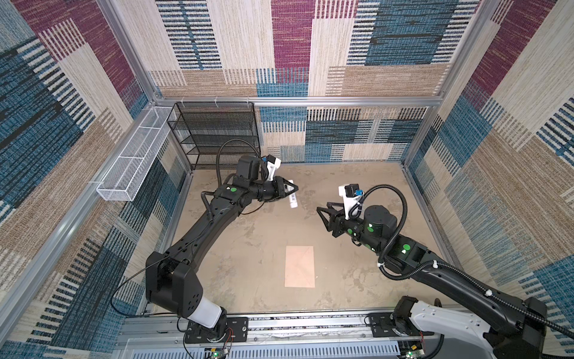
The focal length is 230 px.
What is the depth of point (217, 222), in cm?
51.8
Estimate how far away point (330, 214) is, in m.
0.622
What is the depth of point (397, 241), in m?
0.549
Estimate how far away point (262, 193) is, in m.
0.675
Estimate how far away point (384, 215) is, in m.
0.516
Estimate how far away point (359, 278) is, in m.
0.853
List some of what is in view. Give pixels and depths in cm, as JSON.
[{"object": "pale pink open envelope", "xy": [299, 268], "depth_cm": 88.2}]
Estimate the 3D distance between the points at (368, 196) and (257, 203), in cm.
60.4
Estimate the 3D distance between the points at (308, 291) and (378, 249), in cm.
37.9
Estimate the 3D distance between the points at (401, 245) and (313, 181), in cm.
66.5
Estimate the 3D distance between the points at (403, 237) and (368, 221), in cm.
11.6
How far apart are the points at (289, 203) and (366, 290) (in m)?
0.432
